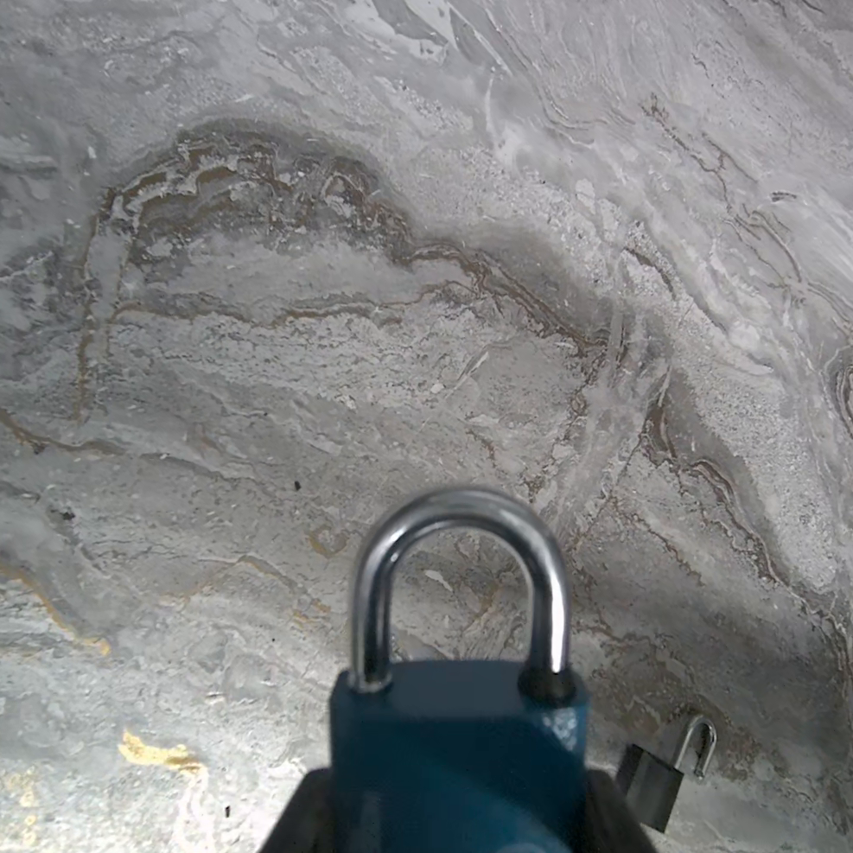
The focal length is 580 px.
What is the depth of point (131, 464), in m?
0.209
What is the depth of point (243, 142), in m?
0.231
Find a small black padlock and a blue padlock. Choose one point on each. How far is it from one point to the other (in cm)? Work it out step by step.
Small black padlock: pixel (651, 777), depth ≈ 28.3 cm
Blue padlock: pixel (455, 737), depth ≈ 7.9 cm
Offset across the image ≈ 14.0 cm
Depth offset = 28.3 - 7.9 = 20.4 cm
Total distance = sqrt(offset across the image^2 + depth offset^2) = sqrt(14.0^2 + 20.4^2) = 24.7 cm
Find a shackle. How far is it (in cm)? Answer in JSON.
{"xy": [530, 536], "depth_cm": 8.1}
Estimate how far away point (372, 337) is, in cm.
24.7
